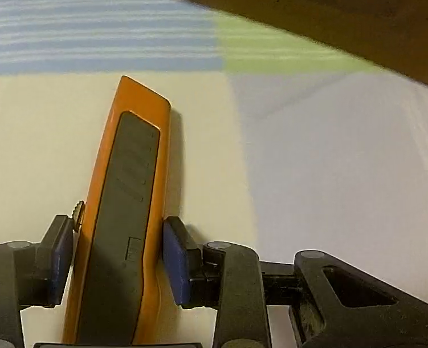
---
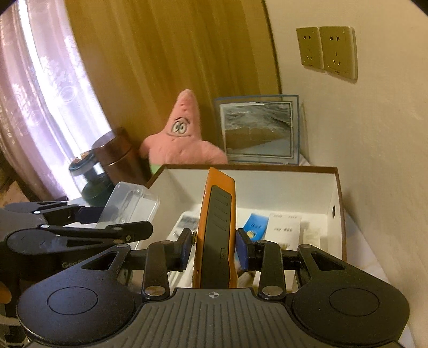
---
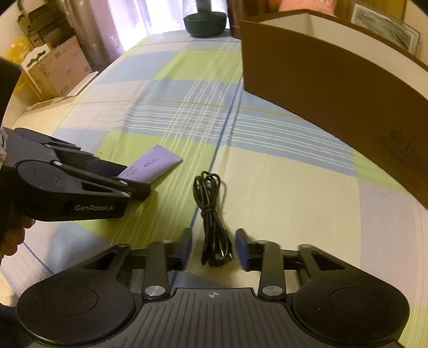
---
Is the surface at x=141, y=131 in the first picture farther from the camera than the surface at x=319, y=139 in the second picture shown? no
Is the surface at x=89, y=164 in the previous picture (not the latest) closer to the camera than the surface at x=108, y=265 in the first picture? no
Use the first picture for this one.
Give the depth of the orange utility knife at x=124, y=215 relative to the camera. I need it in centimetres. 13.9 cm
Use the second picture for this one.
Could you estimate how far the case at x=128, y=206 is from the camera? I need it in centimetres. 20.8 cm
